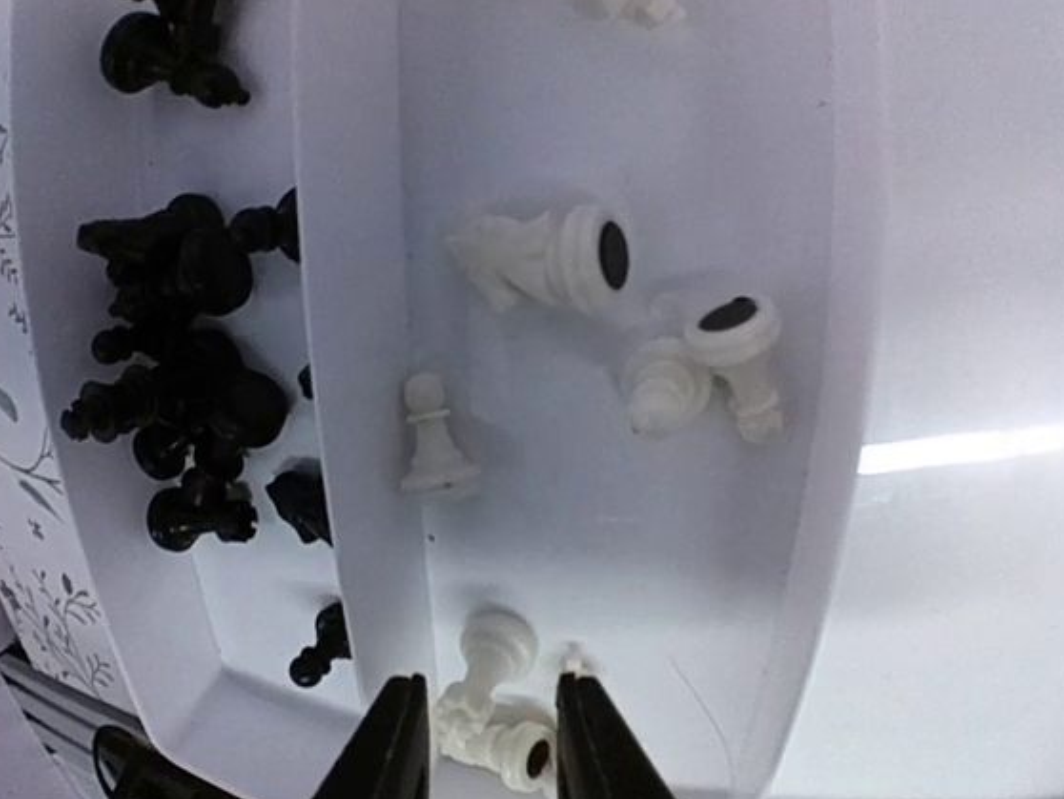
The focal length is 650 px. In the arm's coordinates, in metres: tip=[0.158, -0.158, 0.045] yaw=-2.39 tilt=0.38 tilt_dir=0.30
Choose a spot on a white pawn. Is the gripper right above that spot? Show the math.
White pawn: at (443, 475)
Where the gripper would land: (558, 574)
Gap right in the image ≈ -0.022 m
Gap up in the image ≈ 0.023 m
Image right, in the arm's axes = (cos(yaw), sin(yaw)) = (cos(-2.39), sin(-2.39)) = (-0.731, -0.683)
Image up, in the arm's axes = (-sin(yaw), cos(yaw)) = (0.683, -0.731)
Move = gap right × image right + gap up × image up = -0.022 × (-0.731, -0.683) + 0.023 × (0.683, -0.731) = (0.032, -0.002) m
New position = tip + move = (0.158, -0.158) + (0.032, -0.002) = (0.190, -0.160) m
Length of the move = √(0.032² + (-0.002)²) = 0.032 m
Lined up (within 0.02 m)? 0.032 ≥ 0.02, so no
